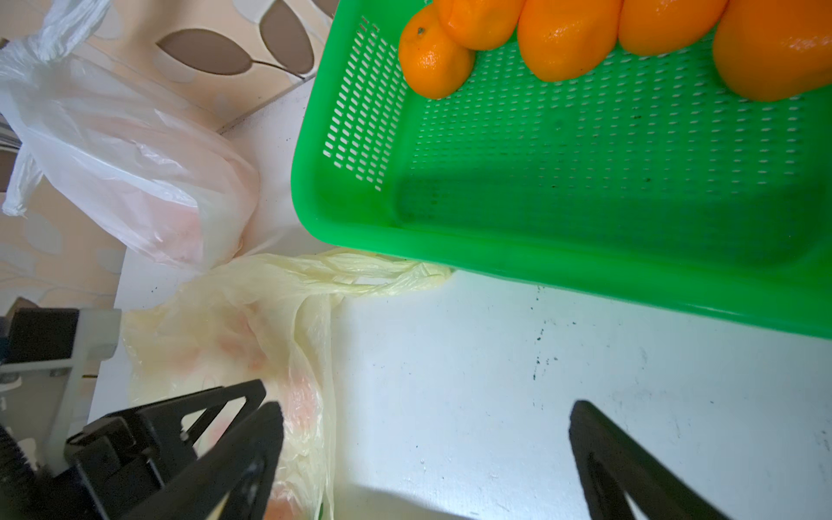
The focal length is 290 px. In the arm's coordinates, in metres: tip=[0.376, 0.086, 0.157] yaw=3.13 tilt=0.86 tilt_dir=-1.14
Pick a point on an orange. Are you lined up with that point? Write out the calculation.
Orange: at (437, 63)
Where the gripper would land, going straight down: (510, 380)
Offset right in the picture ≈ -0.036 m
Offset up in the picture ≈ 0.251 m
Picture right, in the arm's axes = (cos(yaw), sin(yaw)) = (cos(3.13), sin(3.13)) = (-1.000, 0.012)
Picture up, in the arm's axes = (-sin(yaw), cos(yaw)) = (-0.012, -1.000)
Move = offset right × picture right + offset up × picture up = -0.036 × (-1.000, 0.012) + 0.251 × (-0.012, -1.000) = (0.033, -0.251) m
New position = tip + move = (0.376, 0.086) + (0.033, -0.251) = (0.409, -0.165) m
Distance to move = √(0.033² + (-0.251)²) = 0.253 m
Lined up (within 0.02 m)? 0.253 ≥ 0.02, so no
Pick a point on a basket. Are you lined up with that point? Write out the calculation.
Basket: at (625, 183)
Where the gripper would land, going straight down: (510, 380)
Offset right in the picture ≈ 0.093 m
Offset up in the picture ≈ 0.131 m
Picture right, in the arm's axes = (cos(yaw), sin(yaw)) = (cos(3.13), sin(3.13)) = (-1.000, 0.012)
Picture up, in the arm's axes = (-sin(yaw), cos(yaw)) = (-0.012, -1.000)
Move = offset right × picture right + offset up × picture up = 0.093 × (-1.000, 0.012) + 0.131 × (-0.012, -1.000) = (-0.095, -0.130) m
New position = tip + move = (0.376, 0.086) + (-0.095, -0.130) = (0.281, -0.044) m
Distance to move = √((-0.095)² + (-0.130)²) = 0.161 m
Lined up (within 0.02 m)? 0.161 ≥ 0.02, so no
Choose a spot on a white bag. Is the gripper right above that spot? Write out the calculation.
White bag: at (151, 174)
Where the gripper would land, going straight down: (510, 380)
Offset right in the picture ≈ -0.338 m
Offset up in the picture ≈ 0.185 m
Picture right, in the arm's axes = (cos(yaw), sin(yaw)) = (cos(3.13), sin(3.13)) = (-1.000, 0.012)
Picture up, in the arm's axes = (-sin(yaw), cos(yaw)) = (-0.012, -1.000)
Move = offset right × picture right + offset up × picture up = -0.338 × (-1.000, 0.012) + 0.185 × (-0.012, -1.000) = (0.336, -0.189) m
New position = tip + move = (0.376, 0.086) + (0.336, -0.189) = (0.712, -0.103) m
Distance to move = √(0.336² + (-0.189)²) = 0.386 m
Lined up (within 0.02 m)? 0.386 ≥ 0.02, so no
